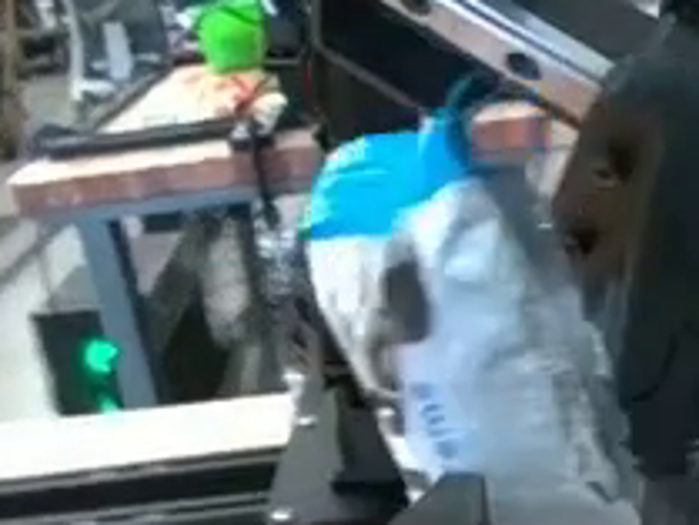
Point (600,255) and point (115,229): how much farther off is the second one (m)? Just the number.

1.56

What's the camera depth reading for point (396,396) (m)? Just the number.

0.11

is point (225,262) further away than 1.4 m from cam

Yep

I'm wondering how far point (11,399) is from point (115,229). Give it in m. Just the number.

1.65

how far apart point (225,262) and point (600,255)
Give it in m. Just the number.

2.74

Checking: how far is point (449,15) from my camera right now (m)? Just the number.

0.16

